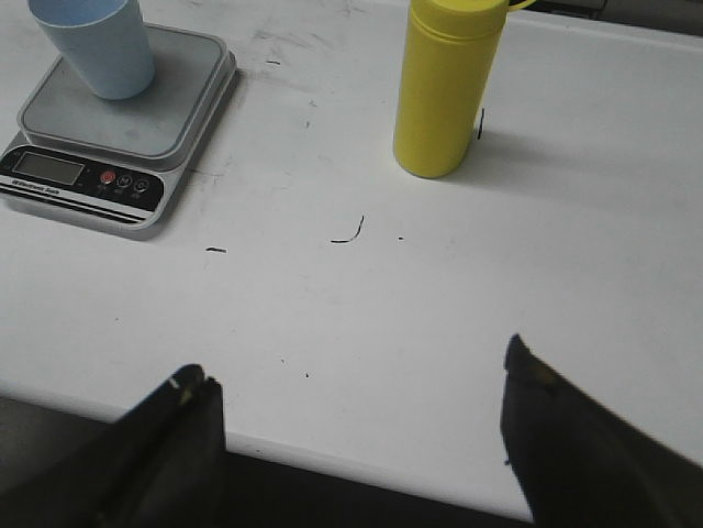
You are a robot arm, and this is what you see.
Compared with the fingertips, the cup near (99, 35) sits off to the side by 182 millimeters to the left.
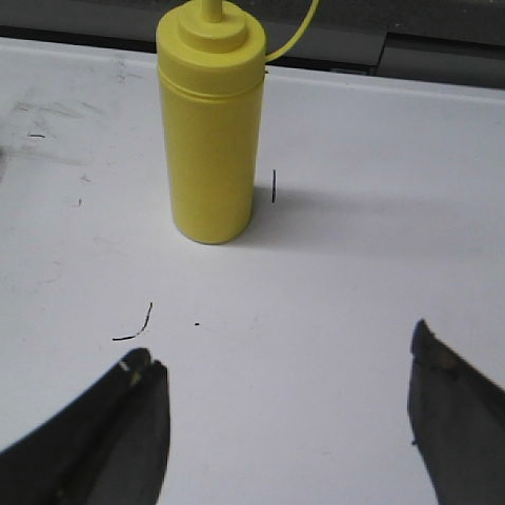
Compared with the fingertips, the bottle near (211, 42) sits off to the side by 37 millimeters to the left.
